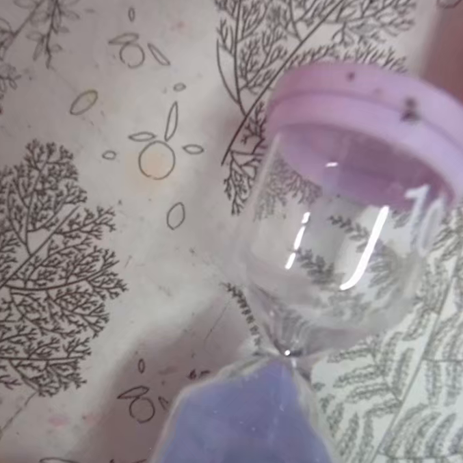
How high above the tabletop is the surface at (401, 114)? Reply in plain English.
It's 4.1 centimetres up.
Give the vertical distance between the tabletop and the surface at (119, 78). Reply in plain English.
It's 0.0 centimetres up.
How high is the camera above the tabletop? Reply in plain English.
The camera is at 11.1 centimetres.
